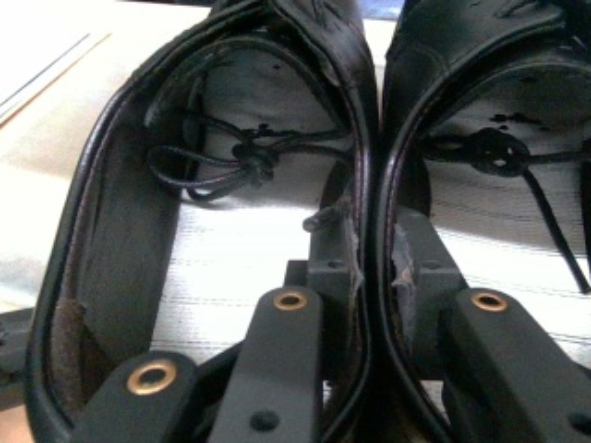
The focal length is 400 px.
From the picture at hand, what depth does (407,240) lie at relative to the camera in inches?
3.64

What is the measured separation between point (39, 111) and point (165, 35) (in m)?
0.125

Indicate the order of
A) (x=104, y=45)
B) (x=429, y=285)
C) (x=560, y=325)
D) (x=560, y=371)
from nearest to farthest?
1. (x=560, y=371)
2. (x=429, y=285)
3. (x=560, y=325)
4. (x=104, y=45)

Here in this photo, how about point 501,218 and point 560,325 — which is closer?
point 560,325

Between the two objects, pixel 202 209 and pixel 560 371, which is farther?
pixel 202 209

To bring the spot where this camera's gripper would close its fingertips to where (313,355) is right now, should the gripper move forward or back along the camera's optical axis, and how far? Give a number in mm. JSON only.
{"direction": "back", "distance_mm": 48}

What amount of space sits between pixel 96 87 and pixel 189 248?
0.192m

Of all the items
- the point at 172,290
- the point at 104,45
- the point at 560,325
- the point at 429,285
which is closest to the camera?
the point at 429,285

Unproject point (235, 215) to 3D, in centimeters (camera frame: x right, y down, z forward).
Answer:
(-3.3, -0.4, 22.9)

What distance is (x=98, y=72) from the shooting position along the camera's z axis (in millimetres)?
345

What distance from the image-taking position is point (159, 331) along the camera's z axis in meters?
0.194

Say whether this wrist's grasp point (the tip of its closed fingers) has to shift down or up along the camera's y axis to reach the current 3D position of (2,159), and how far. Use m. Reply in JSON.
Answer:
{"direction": "up", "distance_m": 0.049}

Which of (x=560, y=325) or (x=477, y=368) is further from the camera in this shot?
(x=560, y=325)

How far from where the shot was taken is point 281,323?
0.071 meters

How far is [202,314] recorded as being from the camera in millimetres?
197

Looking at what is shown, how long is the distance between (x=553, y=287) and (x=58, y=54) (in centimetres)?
42.2

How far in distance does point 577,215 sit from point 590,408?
7.29 inches

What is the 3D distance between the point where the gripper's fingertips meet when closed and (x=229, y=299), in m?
0.107

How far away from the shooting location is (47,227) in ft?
0.808

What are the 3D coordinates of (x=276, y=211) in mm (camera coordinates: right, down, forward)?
(-10, -6, 226)

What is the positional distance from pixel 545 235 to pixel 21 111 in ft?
1.222

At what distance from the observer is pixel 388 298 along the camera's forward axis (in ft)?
0.296

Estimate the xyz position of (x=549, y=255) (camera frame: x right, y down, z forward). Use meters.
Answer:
(0.127, 0.017, 0.191)

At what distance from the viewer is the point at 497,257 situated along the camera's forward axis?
19.5 cm

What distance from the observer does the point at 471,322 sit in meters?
0.068

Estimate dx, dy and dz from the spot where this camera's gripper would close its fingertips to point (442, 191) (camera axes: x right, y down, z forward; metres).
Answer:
(0.066, -0.024, 0.112)

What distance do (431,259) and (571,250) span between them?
152 mm
